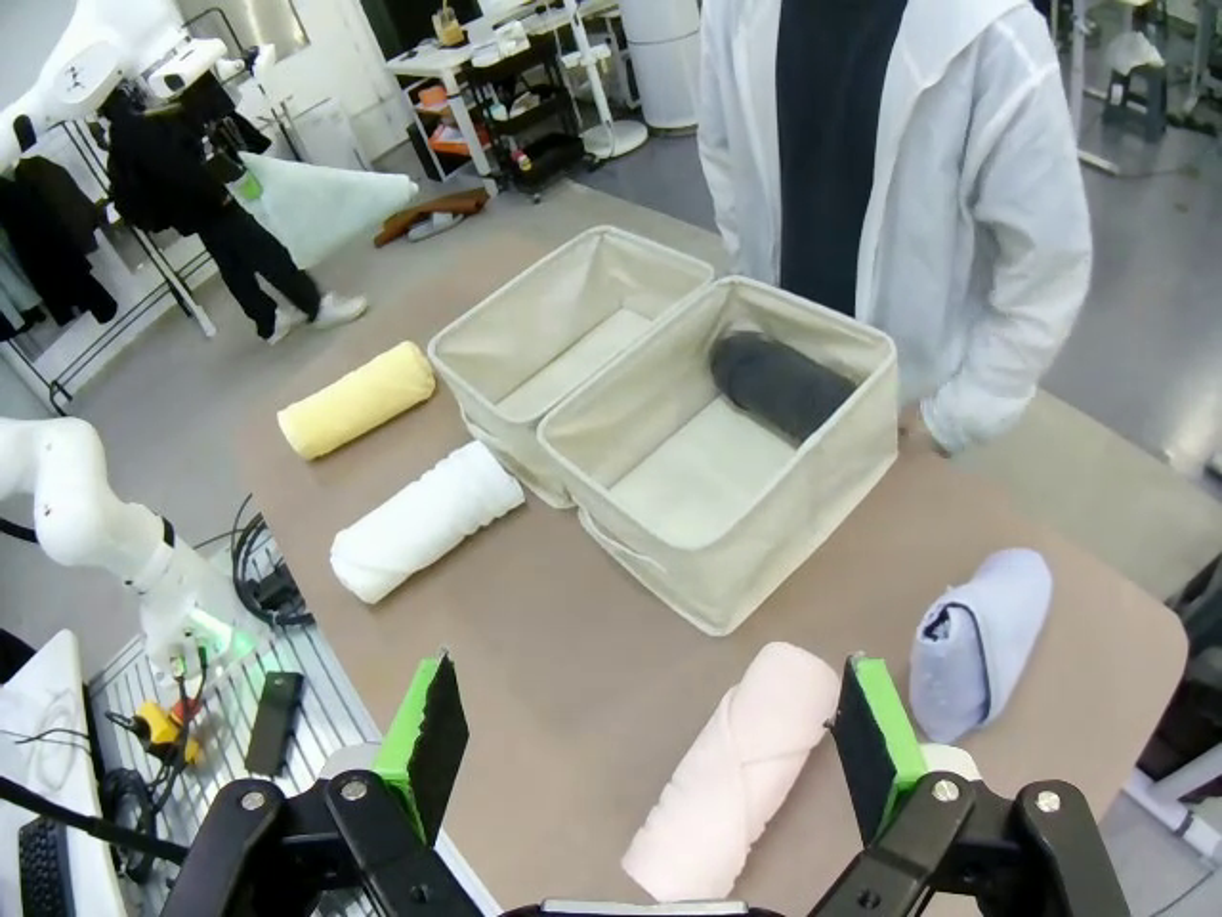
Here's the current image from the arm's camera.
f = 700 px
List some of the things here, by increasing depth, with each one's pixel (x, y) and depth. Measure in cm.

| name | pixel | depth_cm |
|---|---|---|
| rolled pink towel | [703, 826] | 44.7 |
| rolled dark gray towel | [785, 390] | 67.3 |
| beige fabric storage bin | [711, 511] | 69.3 |
| rolled white towel | [468, 490] | 70.6 |
| beige fabric storage bin | [510, 358] | 84.7 |
| rolled yellow towel | [401, 377] | 87.7 |
| gray stool | [1137, 98] | 241.3 |

